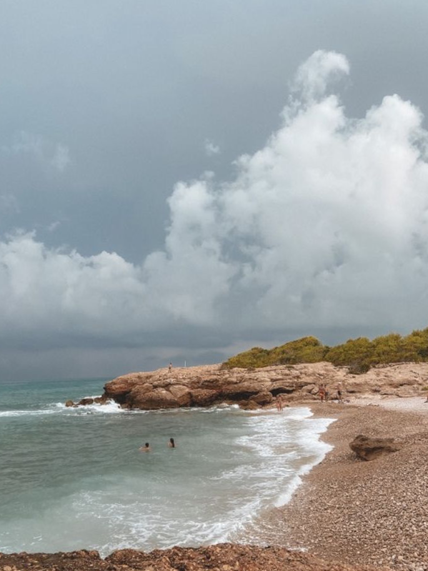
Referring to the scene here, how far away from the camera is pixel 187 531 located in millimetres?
12675

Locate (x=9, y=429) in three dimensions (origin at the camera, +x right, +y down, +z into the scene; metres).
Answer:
(-22.05, 15.70, 43.83)

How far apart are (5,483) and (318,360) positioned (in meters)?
64.5

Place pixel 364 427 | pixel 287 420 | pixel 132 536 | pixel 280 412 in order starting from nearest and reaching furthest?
1. pixel 132 536
2. pixel 364 427
3. pixel 287 420
4. pixel 280 412

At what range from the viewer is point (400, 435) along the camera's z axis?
21.3m

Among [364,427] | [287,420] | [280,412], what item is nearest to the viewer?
[364,427]

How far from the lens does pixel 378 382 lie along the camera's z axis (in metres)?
52.7

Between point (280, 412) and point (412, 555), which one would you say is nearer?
point (412, 555)

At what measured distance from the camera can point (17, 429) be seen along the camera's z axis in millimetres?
43545

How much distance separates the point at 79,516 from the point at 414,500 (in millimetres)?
11372

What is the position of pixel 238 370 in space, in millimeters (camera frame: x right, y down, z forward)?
(4046, 14055, 67166)

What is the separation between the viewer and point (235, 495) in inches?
634

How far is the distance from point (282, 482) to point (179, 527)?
5.91 m

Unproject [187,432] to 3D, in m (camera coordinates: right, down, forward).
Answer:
(-2.31, 12.70, 35.07)

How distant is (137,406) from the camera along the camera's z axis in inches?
2309

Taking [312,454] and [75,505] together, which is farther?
[312,454]

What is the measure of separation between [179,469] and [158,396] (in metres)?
37.4

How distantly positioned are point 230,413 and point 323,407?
1094 centimetres

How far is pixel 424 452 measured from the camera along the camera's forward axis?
1633 centimetres

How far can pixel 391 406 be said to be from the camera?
3819 cm

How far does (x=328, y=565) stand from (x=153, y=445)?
22708 millimetres

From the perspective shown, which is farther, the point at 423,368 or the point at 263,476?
the point at 423,368

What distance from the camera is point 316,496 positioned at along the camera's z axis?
14.7 m
